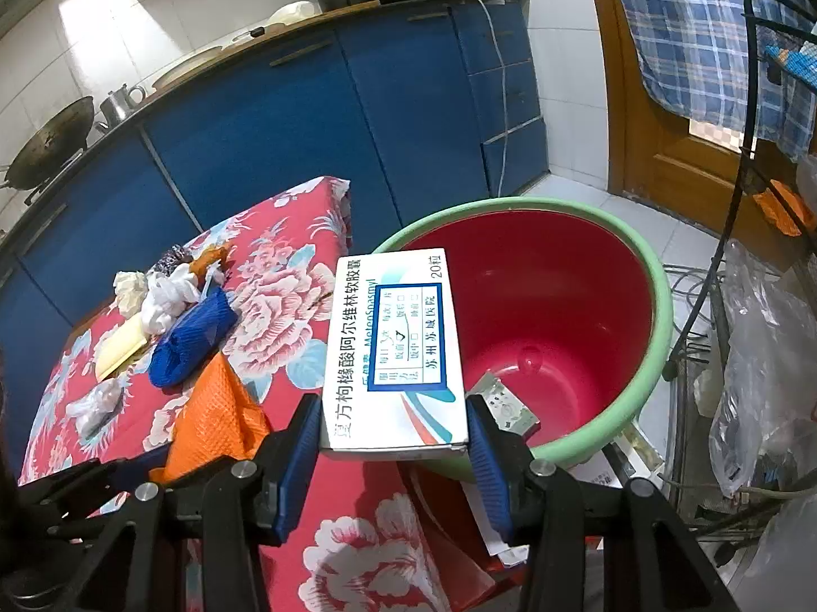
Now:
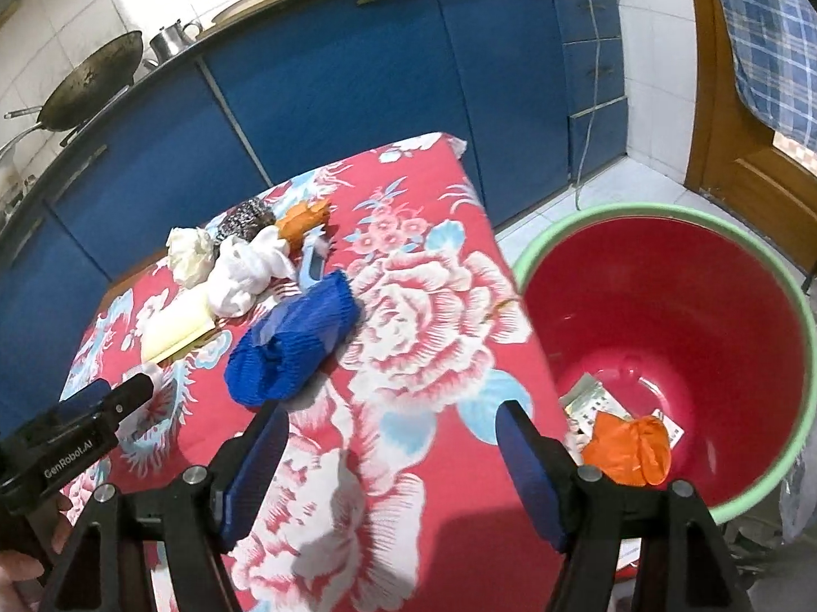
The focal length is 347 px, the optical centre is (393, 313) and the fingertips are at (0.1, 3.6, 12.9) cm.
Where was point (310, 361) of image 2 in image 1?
[196, 348]
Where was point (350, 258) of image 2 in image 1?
[238, 282]
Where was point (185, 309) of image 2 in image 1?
[125, 332]
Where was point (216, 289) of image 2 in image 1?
[146, 313]
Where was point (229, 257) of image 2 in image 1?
[153, 288]
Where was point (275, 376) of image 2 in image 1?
[177, 362]
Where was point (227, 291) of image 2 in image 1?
[153, 313]
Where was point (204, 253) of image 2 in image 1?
[141, 290]
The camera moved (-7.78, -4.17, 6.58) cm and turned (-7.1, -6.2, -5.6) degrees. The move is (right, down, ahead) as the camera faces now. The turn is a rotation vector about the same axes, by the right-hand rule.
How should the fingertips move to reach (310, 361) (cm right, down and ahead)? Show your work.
In image 1: (196, 348)
Lens distortion: large, but it mostly cancels out here
Without the rotation = (196, 348) rotated by (7.1, 6.2, 5.6) degrees = (243, 288)
Parallax in y = 288 - 361 = -73 px
Pixels from centre = 288 - 313 = -25 px
Depth = (focal length * move down - pixels from centre * move ahead) / parallax = (347 * (-4.17) - (-25) * 6.58) / (-73) = (-1446.99 - (-164.5)) / (-73) = -1282.49 / (-73) = 17.6 cm
Right of the camera ~ -4.4 cm
Down from the camera ~ 2.6 cm
From the fingertips = (right, down, depth) - fingertips = (-4.4, 2.6, 17.6) - (0.1, 3.6, 12.9) = (-4.5, -1.0, 4.7) cm
Would the fingertips close on that exact spot? no
